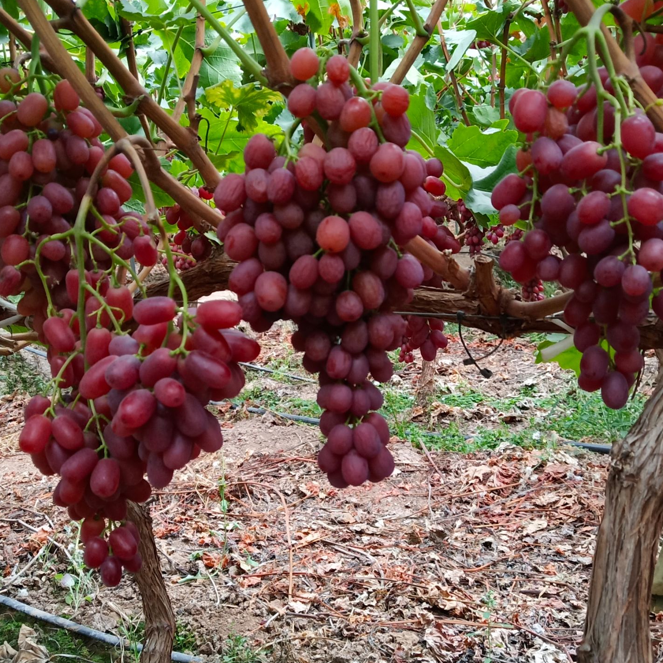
What's the depth of the gnarled vine trunk at (151,649) in this frame? In millimeters, please. Roughly is fine.
Close to 1003 millimetres.
What's the depth of the red grape bunch at (337,247) in this frame? In millimeters, please. Roughly is fine.
Close to 485 millimetres.
What's the depth of the point at (380,333) in this frame? In millimeters, please. Roughly is fine.
Close to 516 millimetres.
What's the depth of the point at (371,215) in this frame? In millimeters, please. Roughly is fine.
Close to 499 millimetres.
What's the depth of the point at (372,145) in this frame? In millimeters, please. Roughly is fine.
Close to 488 millimetres.
